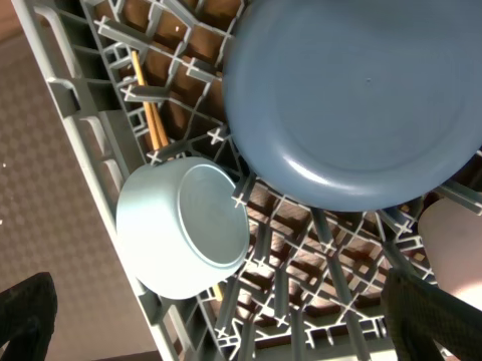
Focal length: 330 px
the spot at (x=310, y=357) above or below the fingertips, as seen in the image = below
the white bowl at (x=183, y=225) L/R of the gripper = left
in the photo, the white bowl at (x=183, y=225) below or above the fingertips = above
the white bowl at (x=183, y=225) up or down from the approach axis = down
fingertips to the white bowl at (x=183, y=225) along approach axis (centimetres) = 12.0
